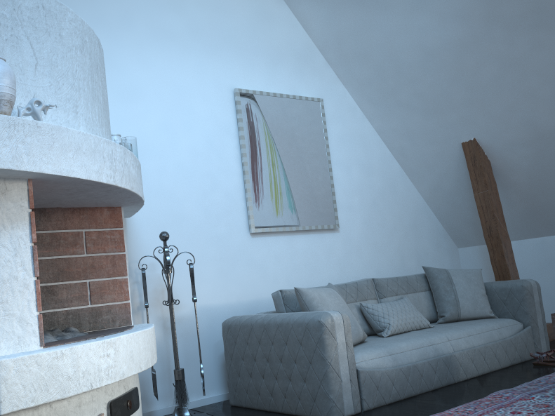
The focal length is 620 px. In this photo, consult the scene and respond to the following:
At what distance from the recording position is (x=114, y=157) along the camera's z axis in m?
3.04

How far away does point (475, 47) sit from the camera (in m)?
4.93

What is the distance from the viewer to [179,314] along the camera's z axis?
4445 mm

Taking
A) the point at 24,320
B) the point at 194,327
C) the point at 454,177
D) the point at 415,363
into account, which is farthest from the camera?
the point at 454,177

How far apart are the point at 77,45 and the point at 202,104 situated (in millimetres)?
1773

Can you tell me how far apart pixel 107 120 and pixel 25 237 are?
44.1 inches

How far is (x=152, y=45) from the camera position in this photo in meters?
4.68

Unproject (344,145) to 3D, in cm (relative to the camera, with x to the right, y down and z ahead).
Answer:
(62, -58, 579)

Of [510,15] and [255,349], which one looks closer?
[255,349]

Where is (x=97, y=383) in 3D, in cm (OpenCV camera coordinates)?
(-77, 75, 264)

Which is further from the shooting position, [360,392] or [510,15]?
[510,15]

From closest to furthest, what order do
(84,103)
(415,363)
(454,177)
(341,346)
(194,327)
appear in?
1. (84,103)
2. (341,346)
3. (415,363)
4. (194,327)
5. (454,177)

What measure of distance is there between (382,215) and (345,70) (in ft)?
4.59

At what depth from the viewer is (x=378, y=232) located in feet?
19.3

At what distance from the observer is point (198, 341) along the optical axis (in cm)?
407

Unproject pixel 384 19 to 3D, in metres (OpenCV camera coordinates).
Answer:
(0.88, -1.56, 5.20)

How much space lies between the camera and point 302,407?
12.1ft

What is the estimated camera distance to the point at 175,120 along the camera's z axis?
4700 millimetres

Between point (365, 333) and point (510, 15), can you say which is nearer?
point (365, 333)

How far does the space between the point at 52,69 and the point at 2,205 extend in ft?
2.49

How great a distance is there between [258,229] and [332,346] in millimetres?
1596

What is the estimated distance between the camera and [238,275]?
15.8 feet

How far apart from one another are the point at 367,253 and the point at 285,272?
1.00 metres
